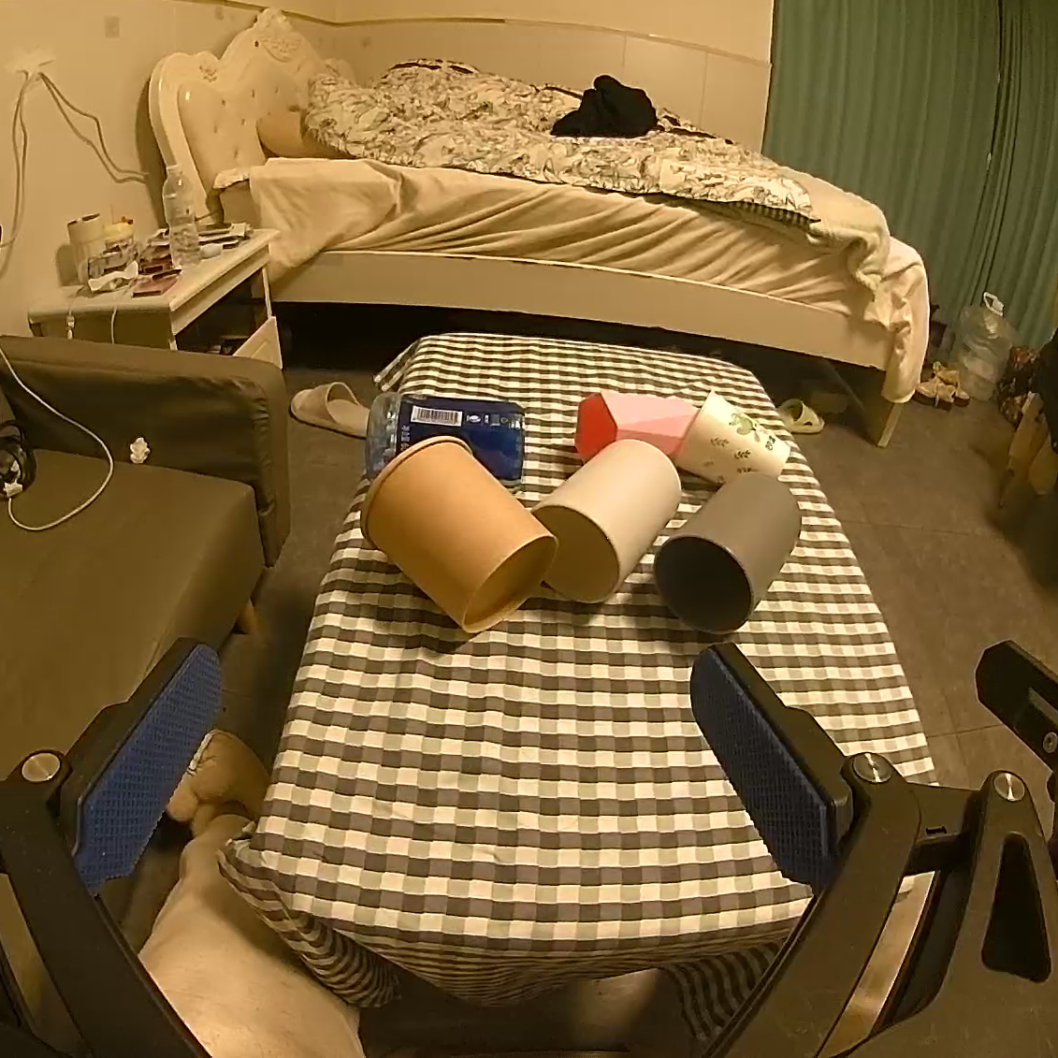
the white cup at pixel column 617, row 502 depth from viewpoint:
0.328 m
object width the white cup at pixel column 617, row 502:
0.064 m
